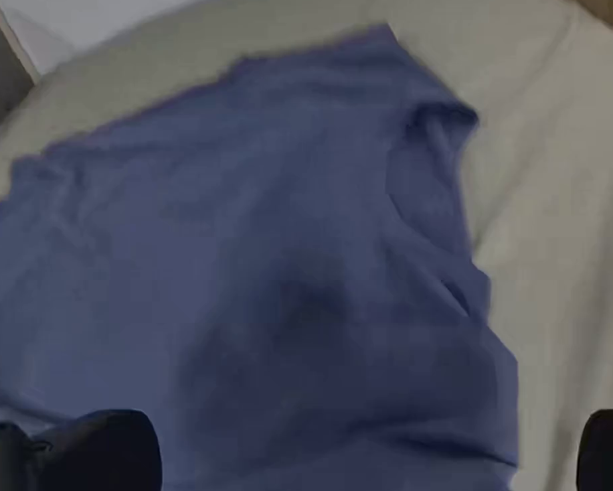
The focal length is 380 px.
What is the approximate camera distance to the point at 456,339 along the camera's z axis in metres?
0.194

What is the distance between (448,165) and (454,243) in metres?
0.073

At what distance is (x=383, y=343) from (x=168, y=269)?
6.95 inches

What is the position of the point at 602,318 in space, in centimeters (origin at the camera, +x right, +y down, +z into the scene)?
(17.1, 4.5, 17.3)

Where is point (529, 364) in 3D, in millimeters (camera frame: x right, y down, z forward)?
(119, 66, 175)

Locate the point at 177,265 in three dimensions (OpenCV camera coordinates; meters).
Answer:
(-0.102, 0.016, 0.290)

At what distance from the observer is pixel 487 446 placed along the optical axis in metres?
0.155

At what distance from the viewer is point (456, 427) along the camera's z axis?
0.166 metres

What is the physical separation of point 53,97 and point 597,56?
113.2 centimetres

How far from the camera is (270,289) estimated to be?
0.829ft

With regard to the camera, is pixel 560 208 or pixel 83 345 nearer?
pixel 560 208

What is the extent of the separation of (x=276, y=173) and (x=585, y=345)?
266 mm

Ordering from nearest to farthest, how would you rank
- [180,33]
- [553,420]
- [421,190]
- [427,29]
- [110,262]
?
[553,420], [421,190], [110,262], [427,29], [180,33]

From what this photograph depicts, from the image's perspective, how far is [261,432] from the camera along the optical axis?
0.197m

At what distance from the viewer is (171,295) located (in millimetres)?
275

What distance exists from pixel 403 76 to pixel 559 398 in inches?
12.67

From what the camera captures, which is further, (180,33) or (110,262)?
(180,33)

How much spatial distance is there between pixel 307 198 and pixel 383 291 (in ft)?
0.335

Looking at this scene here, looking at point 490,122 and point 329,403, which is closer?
point 329,403

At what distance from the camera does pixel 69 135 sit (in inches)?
22.25

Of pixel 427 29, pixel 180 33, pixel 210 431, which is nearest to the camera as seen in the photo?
pixel 210 431

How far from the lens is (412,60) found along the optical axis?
0.369m

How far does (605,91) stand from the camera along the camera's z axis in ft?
0.910
